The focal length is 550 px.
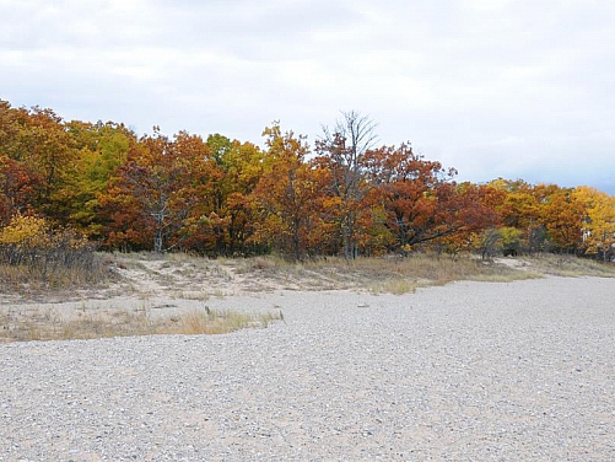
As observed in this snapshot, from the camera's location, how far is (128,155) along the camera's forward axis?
30.2 meters

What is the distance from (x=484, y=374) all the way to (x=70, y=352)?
5.77 meters

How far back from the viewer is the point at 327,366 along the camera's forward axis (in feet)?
24.2

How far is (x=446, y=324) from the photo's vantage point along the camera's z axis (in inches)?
449

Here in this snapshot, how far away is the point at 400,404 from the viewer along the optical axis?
19.4 feet

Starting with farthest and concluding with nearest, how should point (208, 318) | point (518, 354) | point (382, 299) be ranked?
point (382, 299) → point (208, 318) → point (518, 354)

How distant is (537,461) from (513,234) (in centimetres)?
4192

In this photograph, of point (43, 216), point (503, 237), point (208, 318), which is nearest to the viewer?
point (208, 318)

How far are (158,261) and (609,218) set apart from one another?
41984 mm

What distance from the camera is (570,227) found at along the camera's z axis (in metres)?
49.8

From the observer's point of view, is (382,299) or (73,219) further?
(73,219)

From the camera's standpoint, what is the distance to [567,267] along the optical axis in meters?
38.5

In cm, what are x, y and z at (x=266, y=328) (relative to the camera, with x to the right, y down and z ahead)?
(-77, 185, 1032)

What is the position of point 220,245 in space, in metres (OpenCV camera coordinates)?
(-5.30, 0.86, 32.83)

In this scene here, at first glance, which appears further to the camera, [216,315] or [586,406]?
[216,315]

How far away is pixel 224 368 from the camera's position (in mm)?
7096

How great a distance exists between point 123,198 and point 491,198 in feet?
71.3

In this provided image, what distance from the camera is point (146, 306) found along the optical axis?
13.7 metres

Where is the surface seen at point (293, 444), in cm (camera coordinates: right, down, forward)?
(-12, 185, 475)

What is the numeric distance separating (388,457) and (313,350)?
3793 millimetres

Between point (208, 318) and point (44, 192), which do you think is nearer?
point (208, 318)

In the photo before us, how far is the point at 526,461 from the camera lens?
4.64 meters

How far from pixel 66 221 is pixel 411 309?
75.6 ft
